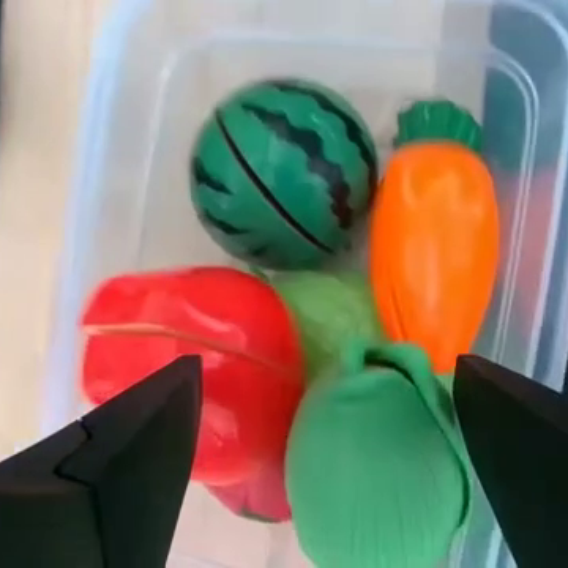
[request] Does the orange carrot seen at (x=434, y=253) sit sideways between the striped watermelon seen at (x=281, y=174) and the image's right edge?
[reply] Yes.
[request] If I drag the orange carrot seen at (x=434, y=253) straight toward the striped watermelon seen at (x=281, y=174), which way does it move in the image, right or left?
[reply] Left.
